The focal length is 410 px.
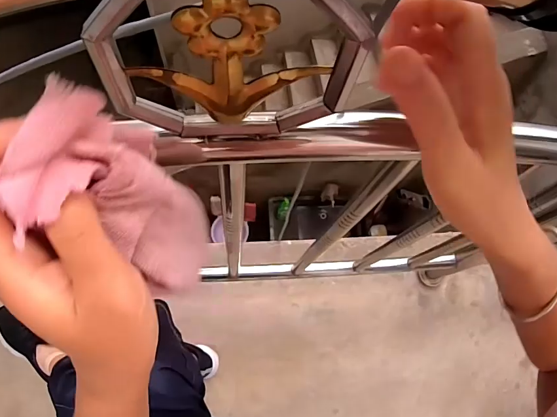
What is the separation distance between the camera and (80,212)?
0.13m

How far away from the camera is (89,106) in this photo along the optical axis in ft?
0.39

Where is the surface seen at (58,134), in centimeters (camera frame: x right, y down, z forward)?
(-6.8, -2.4, 11.2)

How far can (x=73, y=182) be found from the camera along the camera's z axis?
0.12m

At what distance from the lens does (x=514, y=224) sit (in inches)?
7.21

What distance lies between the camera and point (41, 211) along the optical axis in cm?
11.7

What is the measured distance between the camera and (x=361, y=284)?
985mm

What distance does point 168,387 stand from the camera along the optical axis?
433mm

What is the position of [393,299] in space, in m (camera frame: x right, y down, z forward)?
(0.299, 0.223, 0.984)

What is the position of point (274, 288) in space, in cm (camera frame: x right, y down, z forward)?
(-0.7, 18.8, 95.1)

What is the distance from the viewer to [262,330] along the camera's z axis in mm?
939

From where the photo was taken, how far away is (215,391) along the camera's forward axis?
0.86 meters
